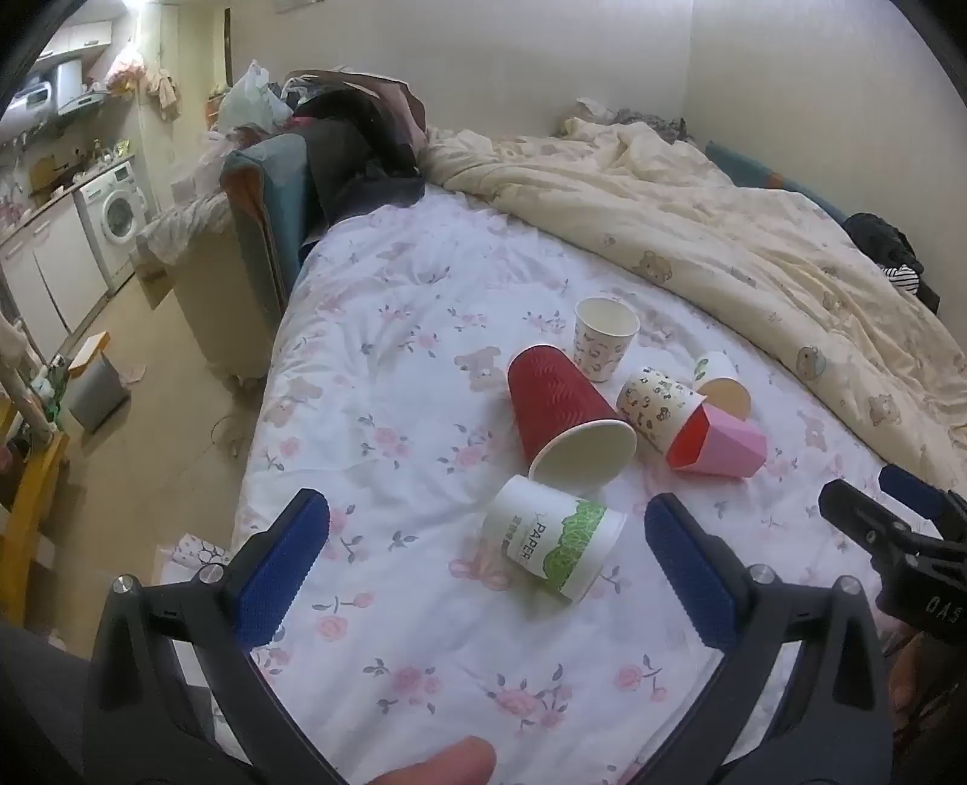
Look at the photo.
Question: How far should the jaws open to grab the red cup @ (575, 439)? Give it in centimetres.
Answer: Edge to edge, the red cup @ (575, 439) spans 7.5 centimetres.

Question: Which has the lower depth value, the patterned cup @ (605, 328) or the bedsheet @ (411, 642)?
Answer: Depth-wise, of the patterned cup @ (605, 328) and the bedsheet @ (411, 642), the nearer is the bedsheet.

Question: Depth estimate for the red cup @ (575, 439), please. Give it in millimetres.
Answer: The estimated depth of the red cup @ (575, 439) from the camera is 258 millimetres.

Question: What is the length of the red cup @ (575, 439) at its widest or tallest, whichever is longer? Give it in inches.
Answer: The true length of the red cup @ (575, 439), not its pixel size, is 5.2 inches.

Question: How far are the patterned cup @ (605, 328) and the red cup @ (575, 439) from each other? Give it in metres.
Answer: The patterned cup @ (605, 328) and the red cup @ (575, 439) are 0.153 metres apart.

